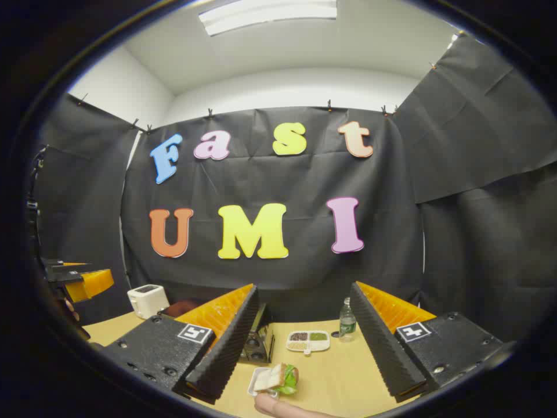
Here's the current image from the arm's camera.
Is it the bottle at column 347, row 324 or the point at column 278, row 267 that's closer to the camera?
The bottle at column 347, row 324.

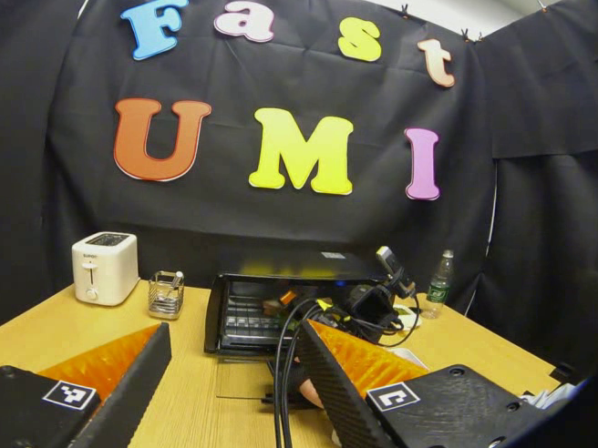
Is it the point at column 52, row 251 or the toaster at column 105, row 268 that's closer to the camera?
The toaster at column 105, row 268.

